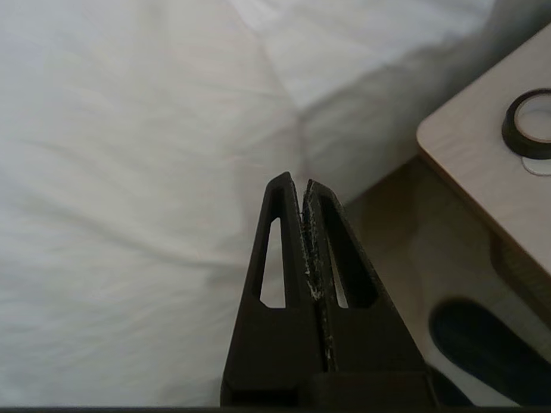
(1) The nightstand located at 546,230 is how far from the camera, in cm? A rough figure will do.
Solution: 30
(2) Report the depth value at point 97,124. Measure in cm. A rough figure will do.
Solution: 28
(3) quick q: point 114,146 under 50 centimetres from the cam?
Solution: yes
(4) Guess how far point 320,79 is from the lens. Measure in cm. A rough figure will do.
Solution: 32
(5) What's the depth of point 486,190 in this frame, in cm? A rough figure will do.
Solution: 32
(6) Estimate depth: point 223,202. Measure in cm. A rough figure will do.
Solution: 30
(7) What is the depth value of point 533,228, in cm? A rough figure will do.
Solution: 31
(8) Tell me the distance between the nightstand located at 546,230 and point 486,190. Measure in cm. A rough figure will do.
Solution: 5
